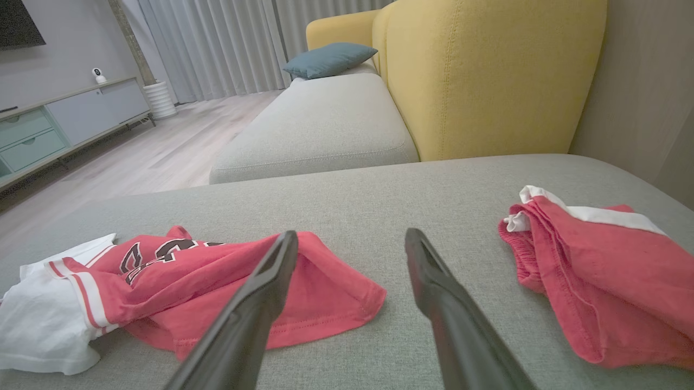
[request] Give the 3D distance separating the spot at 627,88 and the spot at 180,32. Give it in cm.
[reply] ~430.8 cm
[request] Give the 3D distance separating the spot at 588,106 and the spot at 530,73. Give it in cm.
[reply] ~16.0 cm
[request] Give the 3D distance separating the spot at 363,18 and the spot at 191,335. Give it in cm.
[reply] ~289.1 cm
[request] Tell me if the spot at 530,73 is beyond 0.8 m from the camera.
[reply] no
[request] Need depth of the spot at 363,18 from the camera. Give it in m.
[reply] ~2.383 m
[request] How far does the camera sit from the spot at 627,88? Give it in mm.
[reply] ~432 mm
